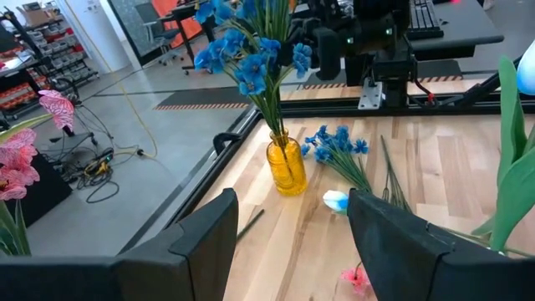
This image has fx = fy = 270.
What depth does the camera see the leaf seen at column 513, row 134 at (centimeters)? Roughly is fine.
Somewhere near 15cm.
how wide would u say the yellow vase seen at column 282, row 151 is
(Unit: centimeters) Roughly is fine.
Probably around 6cm.
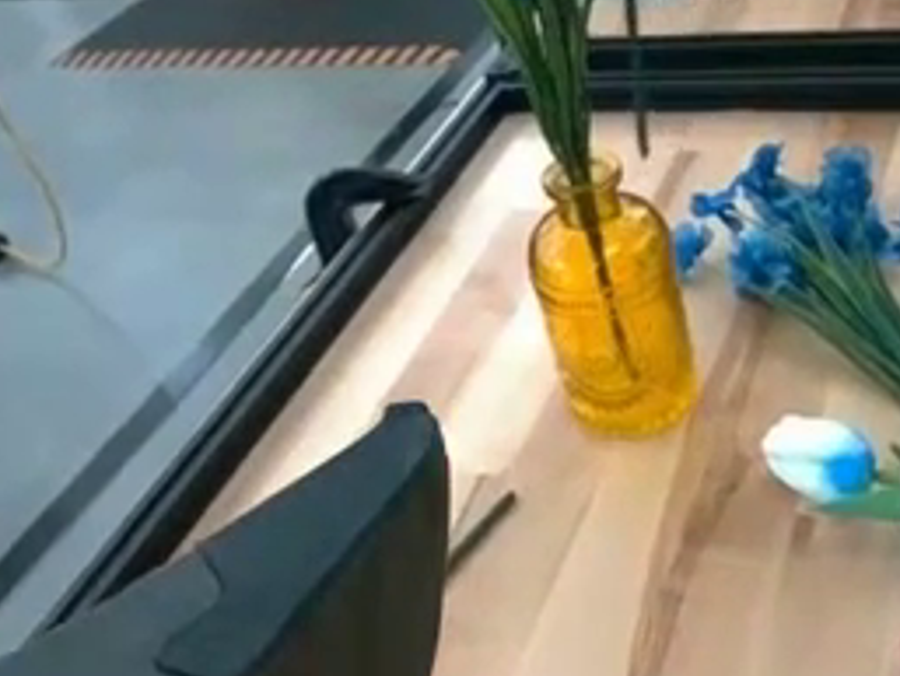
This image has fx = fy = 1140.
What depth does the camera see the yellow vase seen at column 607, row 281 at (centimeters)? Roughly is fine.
Somewhere near 48cm.
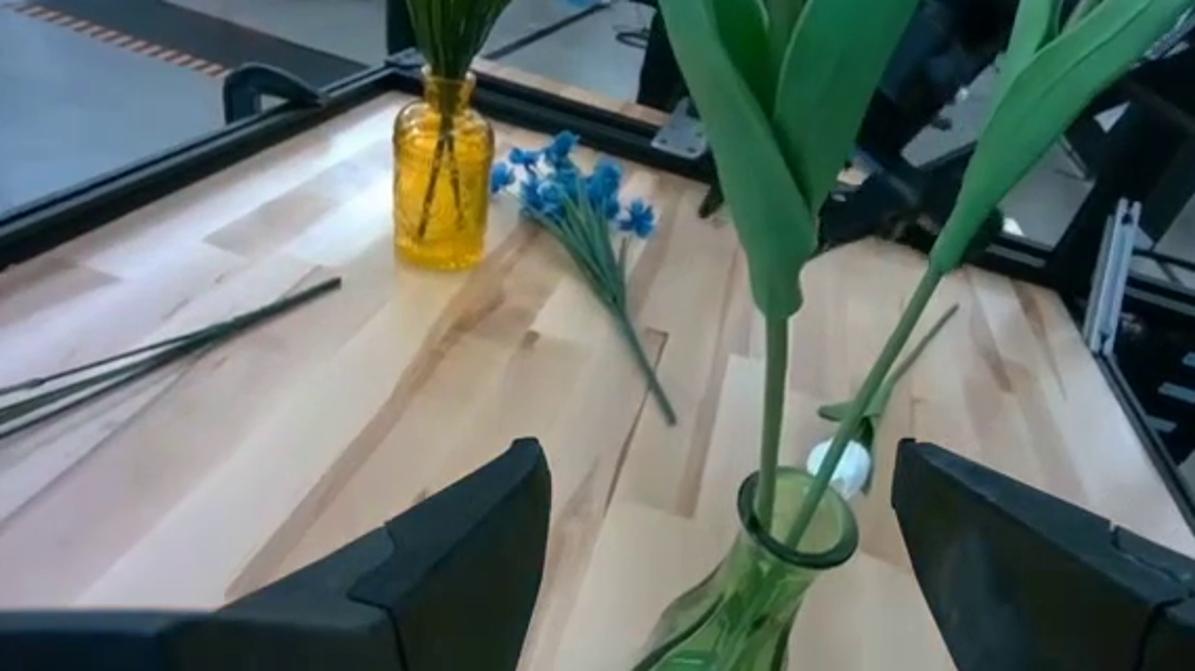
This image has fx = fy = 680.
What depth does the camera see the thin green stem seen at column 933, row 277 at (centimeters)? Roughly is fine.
Somewhere near 18cm.
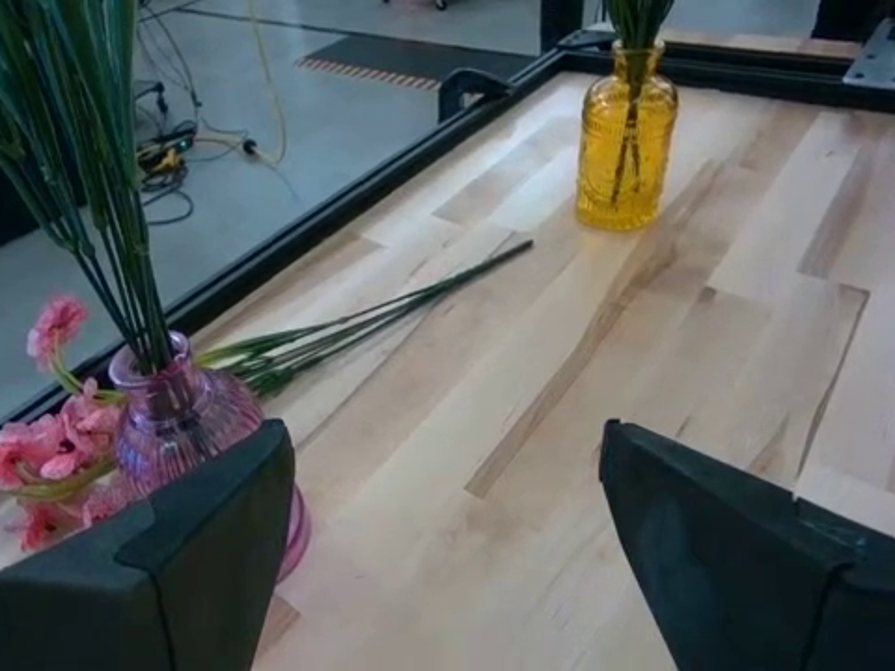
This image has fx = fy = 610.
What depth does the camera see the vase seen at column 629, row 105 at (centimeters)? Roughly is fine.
Somewhere near 41cm.
